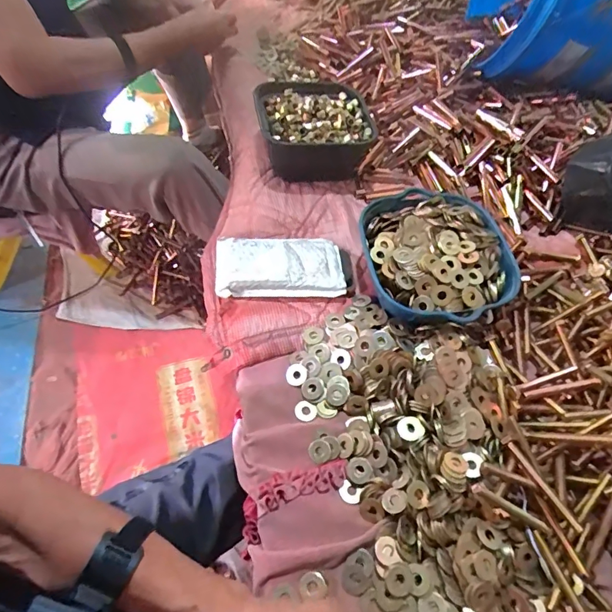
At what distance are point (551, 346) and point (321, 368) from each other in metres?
0.30

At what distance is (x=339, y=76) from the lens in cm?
84.7

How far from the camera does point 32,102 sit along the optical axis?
2.316 ft

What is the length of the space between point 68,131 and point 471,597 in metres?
0.90

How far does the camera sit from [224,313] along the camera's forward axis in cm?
55.2

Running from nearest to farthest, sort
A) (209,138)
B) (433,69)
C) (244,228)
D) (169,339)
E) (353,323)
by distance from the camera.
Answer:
(353,323) < (244,228) < (433,69) < (169,339) < (209,138)

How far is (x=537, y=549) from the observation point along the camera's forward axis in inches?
17.03

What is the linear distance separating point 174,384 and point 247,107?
0.59 metres

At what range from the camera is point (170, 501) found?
530mm

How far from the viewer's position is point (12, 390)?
0.96 m

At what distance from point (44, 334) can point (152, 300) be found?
247 millimetres

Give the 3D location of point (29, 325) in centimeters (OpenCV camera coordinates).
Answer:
(-64.3, 4.5, 103.9)

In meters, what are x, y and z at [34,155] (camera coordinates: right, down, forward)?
(-0.449, -0.249, 0.741)

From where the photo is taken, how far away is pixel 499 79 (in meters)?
0.78

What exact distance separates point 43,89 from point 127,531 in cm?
66.5

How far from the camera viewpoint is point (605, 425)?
1.518 feet

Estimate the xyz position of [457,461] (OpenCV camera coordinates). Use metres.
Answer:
(0.152, 0.157, 0.449)

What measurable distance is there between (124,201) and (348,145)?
0.43m

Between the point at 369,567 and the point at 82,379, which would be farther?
the point at 82,379

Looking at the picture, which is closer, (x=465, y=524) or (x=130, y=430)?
(x=465, y=524)

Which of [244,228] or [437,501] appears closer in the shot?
[437,501]

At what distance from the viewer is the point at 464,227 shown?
57.9cm

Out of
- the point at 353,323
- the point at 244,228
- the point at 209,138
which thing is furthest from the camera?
the point at 209,138
